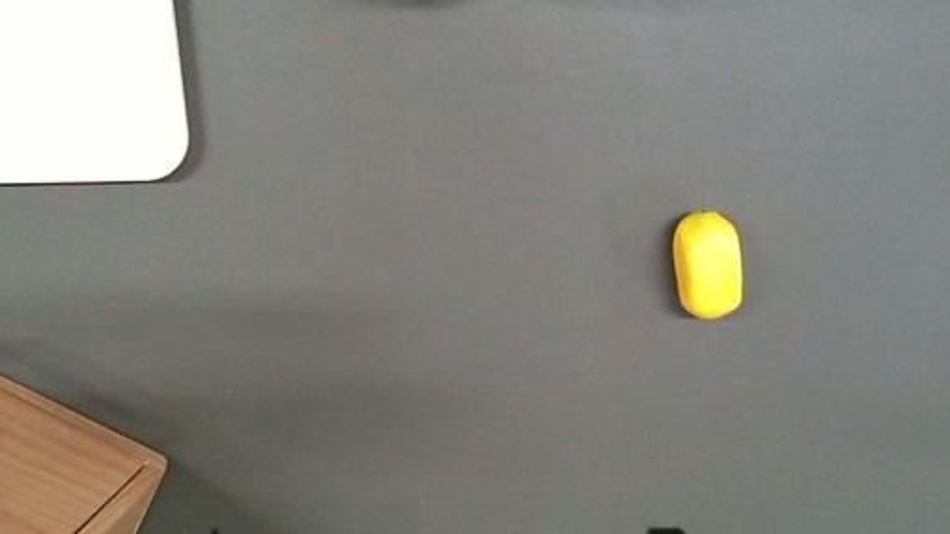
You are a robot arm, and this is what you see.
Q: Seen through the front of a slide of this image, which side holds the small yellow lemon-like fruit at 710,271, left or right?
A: right
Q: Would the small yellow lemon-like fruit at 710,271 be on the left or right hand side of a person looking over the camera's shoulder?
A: right
